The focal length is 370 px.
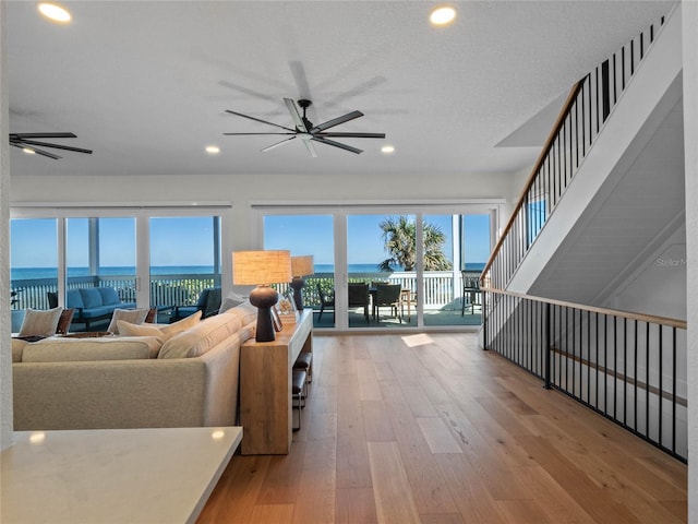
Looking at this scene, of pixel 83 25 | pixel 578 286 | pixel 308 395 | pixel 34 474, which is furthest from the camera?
pixel 578 286

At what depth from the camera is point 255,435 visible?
237 cm

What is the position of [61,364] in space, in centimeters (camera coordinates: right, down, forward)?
(-150, 53, 193)

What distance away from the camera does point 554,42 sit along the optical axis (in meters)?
2.52

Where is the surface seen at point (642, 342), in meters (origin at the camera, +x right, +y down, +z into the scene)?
(3.36, 0.92, 4.22)

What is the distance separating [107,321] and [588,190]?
676cm

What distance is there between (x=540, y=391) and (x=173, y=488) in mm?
3569

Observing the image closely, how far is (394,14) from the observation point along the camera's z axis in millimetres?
2229

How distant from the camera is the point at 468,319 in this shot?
6.38 metres

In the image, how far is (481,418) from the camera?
2.87 meters

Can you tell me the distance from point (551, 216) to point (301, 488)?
9.89 feet

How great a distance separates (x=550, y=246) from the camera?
345 centimetres

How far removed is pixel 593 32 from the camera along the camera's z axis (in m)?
2.42

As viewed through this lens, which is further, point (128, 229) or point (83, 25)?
point (128, 229)

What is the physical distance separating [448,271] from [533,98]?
3.41 m

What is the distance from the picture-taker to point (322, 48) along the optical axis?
2.56 meters

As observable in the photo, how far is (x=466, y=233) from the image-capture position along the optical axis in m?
6.38

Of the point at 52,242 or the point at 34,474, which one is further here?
the point at 52,242

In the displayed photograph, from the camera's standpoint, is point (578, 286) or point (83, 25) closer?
point (83, 25)

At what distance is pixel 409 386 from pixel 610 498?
1851mm

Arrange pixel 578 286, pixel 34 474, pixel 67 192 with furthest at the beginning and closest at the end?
pixel 67 192
pixel 578 286
pixel 34 474

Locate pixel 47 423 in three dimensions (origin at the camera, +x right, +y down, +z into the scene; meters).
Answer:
(-1.54, 0.82, 1.89)

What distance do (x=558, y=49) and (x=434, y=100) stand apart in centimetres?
107
